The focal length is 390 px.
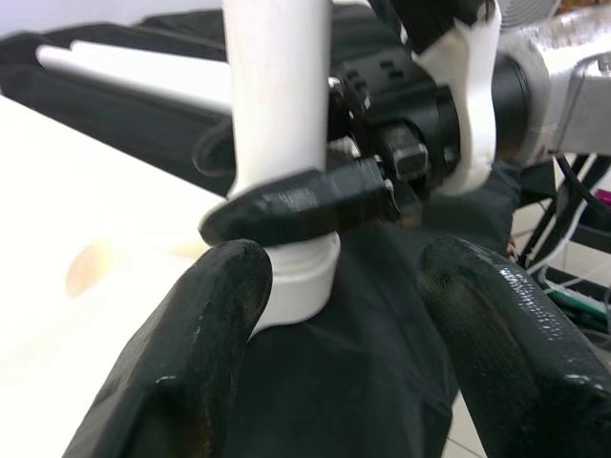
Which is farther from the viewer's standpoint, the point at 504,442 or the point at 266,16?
the point at 266,16

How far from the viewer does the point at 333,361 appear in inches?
10.16

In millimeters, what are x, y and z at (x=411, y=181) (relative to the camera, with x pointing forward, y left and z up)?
(155, -41, 18)

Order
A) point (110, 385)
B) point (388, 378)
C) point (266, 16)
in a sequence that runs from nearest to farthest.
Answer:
point (110, 385) < point (266, 16) < point (388, 378)

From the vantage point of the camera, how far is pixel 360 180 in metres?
0.141

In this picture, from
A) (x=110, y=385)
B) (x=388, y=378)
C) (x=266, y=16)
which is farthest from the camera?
(x=388, y=378)

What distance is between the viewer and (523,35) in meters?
0.160

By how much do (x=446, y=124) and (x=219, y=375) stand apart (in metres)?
0.128

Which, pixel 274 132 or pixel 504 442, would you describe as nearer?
pixel 504 442

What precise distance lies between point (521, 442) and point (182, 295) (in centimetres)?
6.1

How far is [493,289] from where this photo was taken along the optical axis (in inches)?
2.76

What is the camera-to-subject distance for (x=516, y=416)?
0.203ft

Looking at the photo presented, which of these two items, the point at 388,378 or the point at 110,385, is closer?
the point at 110,385

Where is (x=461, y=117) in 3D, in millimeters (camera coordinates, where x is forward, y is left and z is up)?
(149, -58, 42)

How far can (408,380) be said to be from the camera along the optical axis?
251 mm

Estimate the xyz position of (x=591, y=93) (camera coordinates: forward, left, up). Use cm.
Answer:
(15.5, -11.3, 5.4)

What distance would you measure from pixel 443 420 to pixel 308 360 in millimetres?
90

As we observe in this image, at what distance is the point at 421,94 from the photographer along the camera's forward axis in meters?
0.149

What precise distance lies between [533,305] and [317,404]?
20.0 cm

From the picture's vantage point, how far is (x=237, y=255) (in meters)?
0.084

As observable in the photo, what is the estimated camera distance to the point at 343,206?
0.138m
